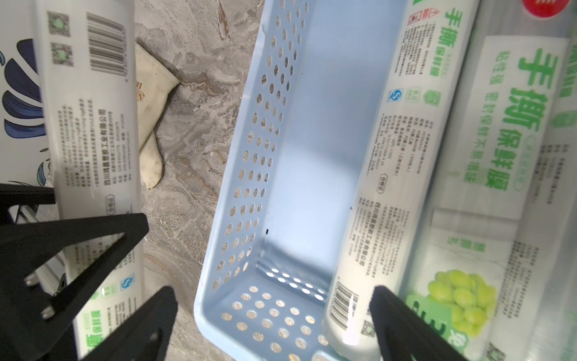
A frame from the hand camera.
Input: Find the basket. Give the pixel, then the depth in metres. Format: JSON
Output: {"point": [260, 136], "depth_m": 0.20}
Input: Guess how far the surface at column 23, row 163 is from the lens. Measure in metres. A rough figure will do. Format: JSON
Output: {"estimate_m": 0.40}
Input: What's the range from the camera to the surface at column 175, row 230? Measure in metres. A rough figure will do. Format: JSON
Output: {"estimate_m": 0.28}
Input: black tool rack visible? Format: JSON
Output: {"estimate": false}
